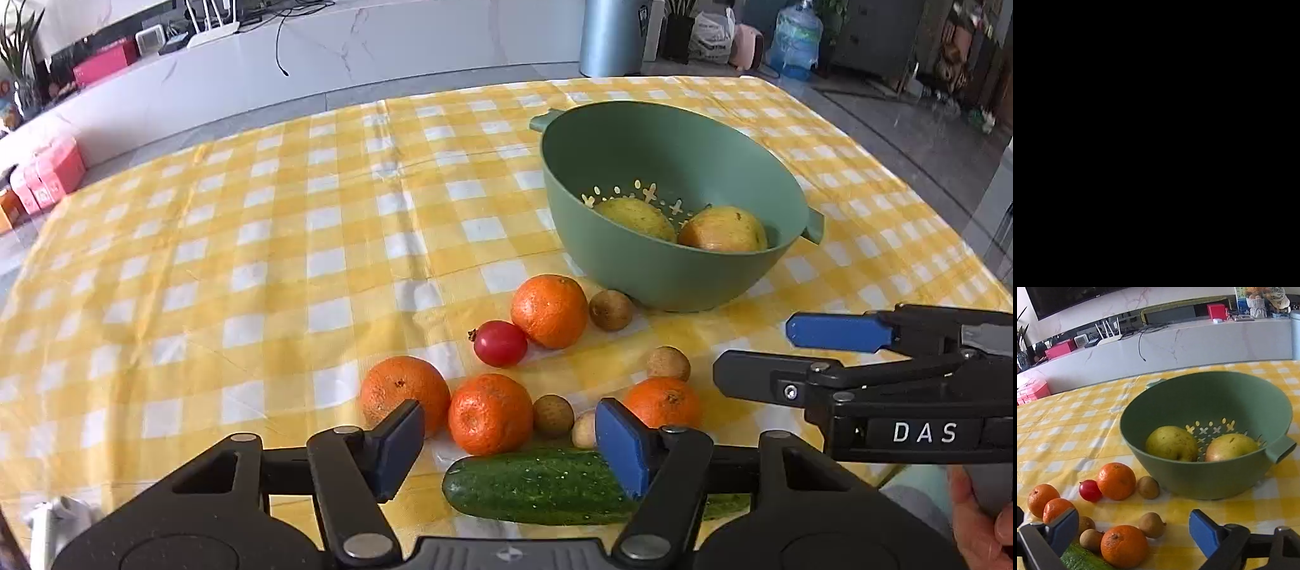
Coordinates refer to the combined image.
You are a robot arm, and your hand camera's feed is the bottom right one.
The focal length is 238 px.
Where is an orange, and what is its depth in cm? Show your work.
Location: (1124, 546)
Endpoints: (1100, 552), (1148, 541)
Size in pixels = √((1148 − 1100)² + (552 − 541)²) = 49 px
Physical size ≈ 4.5 cm
Distance = focal length × physical size ÷ size in pixels = 238 × 4.5 ÷ 49 = 21.9 cm
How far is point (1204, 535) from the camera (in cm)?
10.7
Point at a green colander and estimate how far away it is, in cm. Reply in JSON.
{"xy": [1205, 433], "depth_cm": 34.2}
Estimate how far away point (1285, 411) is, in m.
0.22
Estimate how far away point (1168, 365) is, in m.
1.67
